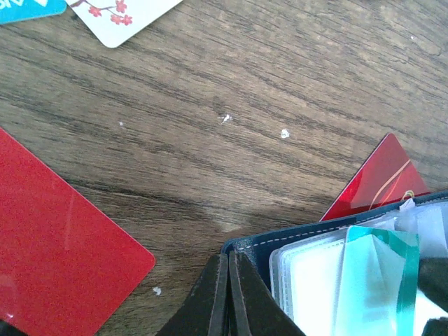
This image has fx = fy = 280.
[request] Suppose the teal card at x=19, y=12 is slid to the left in the camera's view while the gripper stays still. Relative to the gripper, is the teal card at x=19, y=12 moving away from it or toward it?
A. toward it
B. away from it
[reply] B
[request] With the gripper at the image centre, which of its sides is less likely to bump the red VIP card at x=71, y=266, right or left?
A. left
B. right
[reply] B
[request] Scanning the gripper right-to-left across the camera view, does it line up with the teal card at x=19, y=12 before or after crossing where it is now?
A. before
B. after
[reply] B
